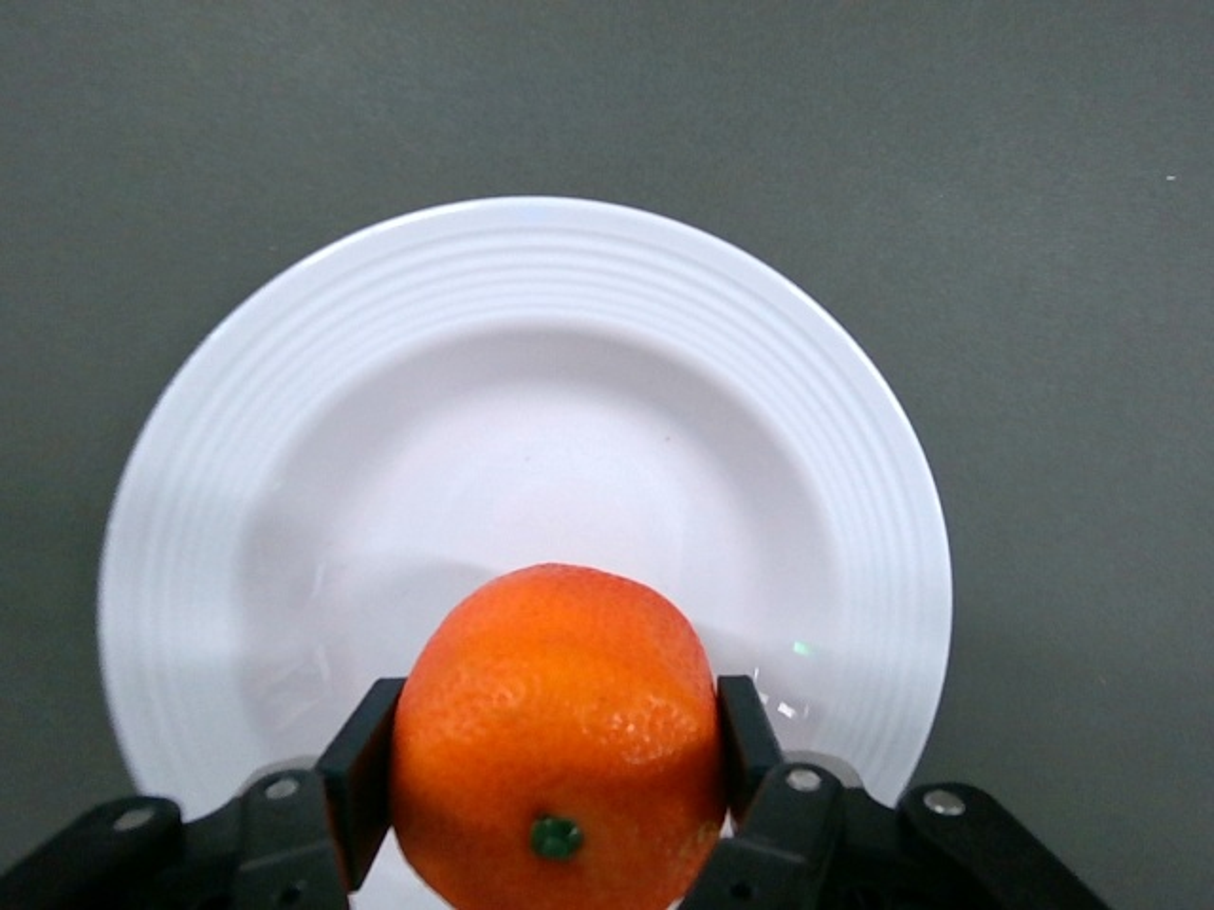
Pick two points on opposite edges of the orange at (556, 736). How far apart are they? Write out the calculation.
Actual size ≈ 5.8 cm
Edge pixels: (393, 736), (717, 736)
Apparent size = 717 - 393 = 324 px
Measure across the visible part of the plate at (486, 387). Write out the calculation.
Actual size ≈ 21.5 cm
Edge pixels: (112, 511), (935, 495)
Apparent size = sqrt((935 - 112)^2 + (511 - 495)^2) = 823 px
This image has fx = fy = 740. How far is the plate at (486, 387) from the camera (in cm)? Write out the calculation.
Depth = focal length * actual size / apparent size = 740 * 21.5 / 823 = 19.3 cm
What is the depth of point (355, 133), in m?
0.21
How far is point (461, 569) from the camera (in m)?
0.22
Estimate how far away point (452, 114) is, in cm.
20.7
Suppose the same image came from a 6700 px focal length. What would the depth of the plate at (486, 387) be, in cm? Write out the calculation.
Depth = focal length * actual size / apparent size = 6700 * 21.5 / 823 = 175.0 cm
